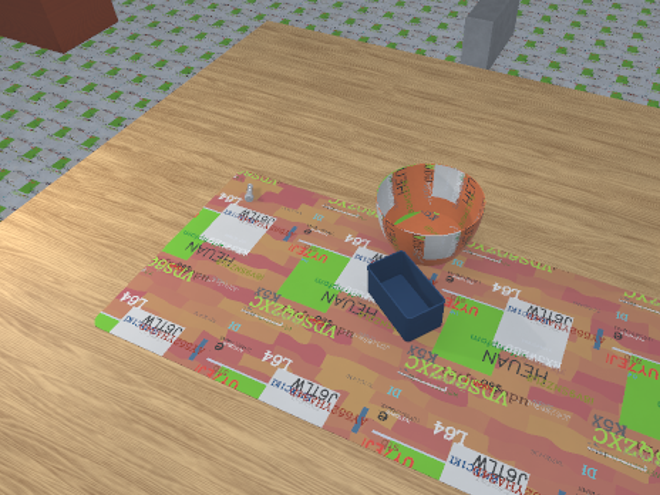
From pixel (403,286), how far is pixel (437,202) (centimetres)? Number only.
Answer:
14.7
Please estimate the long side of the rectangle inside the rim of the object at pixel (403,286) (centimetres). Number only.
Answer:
8.8
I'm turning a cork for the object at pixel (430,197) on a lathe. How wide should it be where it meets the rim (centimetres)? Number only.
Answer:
13.2
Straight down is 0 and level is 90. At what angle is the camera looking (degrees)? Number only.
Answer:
44
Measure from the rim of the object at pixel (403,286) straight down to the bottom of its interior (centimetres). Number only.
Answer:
4.2
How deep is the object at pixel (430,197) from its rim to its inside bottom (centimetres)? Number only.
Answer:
6.9
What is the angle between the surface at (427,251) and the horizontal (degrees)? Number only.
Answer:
78
